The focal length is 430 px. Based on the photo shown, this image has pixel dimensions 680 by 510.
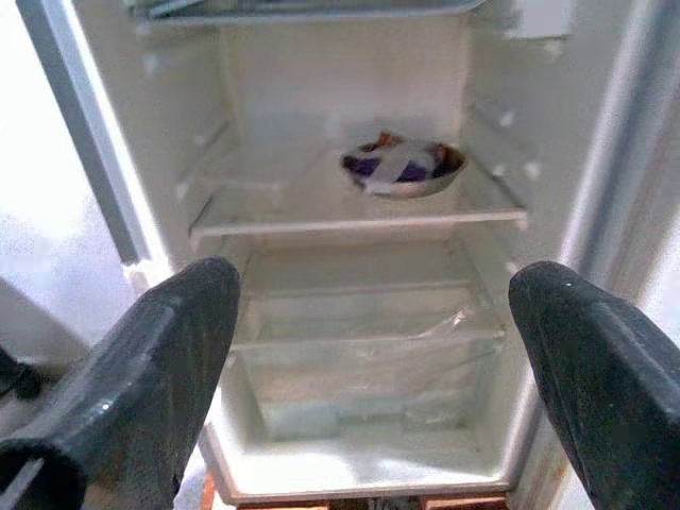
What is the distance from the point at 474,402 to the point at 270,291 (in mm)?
363

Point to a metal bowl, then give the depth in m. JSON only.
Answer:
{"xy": [403, 168], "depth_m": 0.503}

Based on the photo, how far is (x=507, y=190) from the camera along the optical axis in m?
0.50

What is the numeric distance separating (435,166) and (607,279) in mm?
225

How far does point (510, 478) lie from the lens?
599 mm

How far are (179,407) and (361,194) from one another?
0.46 metres

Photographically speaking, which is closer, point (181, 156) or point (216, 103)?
point (181, 156)

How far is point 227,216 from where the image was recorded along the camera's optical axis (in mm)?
492

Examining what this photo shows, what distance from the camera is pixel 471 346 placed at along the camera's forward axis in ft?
1.94

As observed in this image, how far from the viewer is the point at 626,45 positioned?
0.29 metres

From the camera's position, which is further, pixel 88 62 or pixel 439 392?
pixel 439 392

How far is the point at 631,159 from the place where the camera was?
1.016ft

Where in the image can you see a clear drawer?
(366, 361)

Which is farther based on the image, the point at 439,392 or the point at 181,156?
the point at 439,392

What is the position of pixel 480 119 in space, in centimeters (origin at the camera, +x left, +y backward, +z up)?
(-19.2, -58.6, 18.0)

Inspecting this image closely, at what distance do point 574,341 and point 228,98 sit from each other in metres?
0.61

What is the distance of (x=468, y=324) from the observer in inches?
22.98

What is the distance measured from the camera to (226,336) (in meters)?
0.10

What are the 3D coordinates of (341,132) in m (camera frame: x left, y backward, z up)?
(-0.001, -0.658, 0.182)
